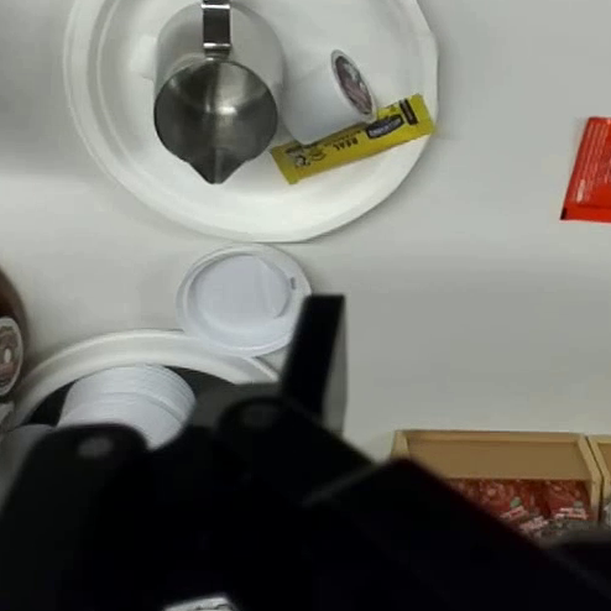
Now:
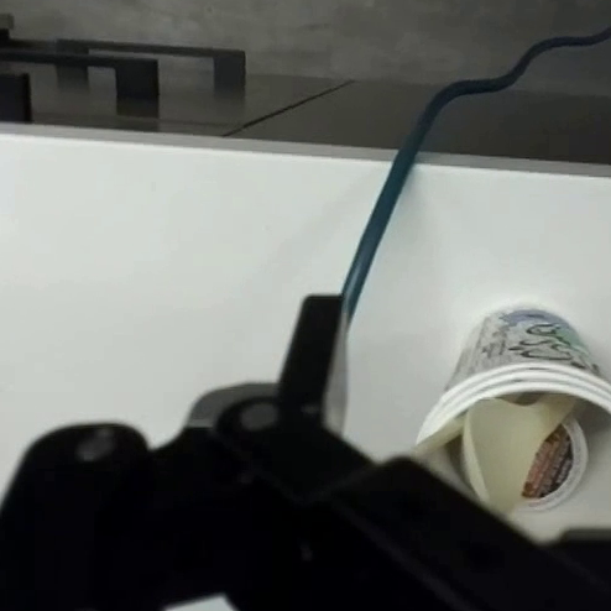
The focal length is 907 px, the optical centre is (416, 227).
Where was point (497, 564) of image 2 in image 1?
on the gripper
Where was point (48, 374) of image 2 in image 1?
out of view
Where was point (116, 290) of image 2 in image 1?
out of view
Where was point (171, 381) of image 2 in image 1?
out of view
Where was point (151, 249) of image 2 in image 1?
out of view
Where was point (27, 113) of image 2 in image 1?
out of view
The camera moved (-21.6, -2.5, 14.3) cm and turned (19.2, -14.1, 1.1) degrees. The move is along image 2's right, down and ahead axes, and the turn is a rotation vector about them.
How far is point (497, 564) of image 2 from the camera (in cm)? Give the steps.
Match in image 1: it moves with the camera, so can't triangulate
Depth by eye ≈ 8.3 cm
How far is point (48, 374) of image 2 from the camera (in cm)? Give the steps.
Match in image 1: out of view, so can't triangulate
Depth by eye ≈ 45.6 cm
